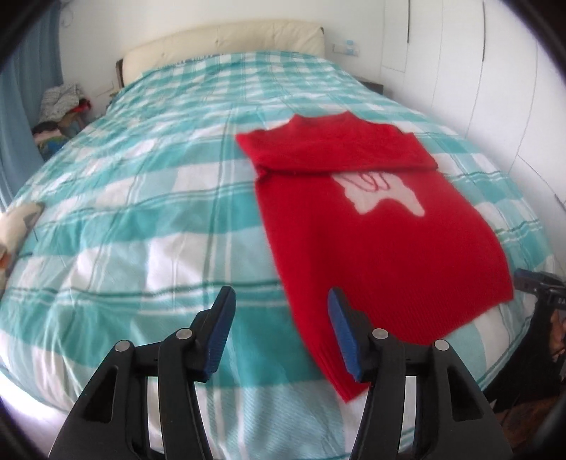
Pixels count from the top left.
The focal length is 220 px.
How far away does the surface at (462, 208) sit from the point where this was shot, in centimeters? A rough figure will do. 25 cm
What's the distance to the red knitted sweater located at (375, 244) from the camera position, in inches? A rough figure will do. 8 in
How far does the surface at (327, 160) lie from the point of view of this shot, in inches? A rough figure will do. 13 in
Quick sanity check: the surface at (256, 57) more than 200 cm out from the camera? No
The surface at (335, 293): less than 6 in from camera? Yes
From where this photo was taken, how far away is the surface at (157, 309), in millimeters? 171 mm
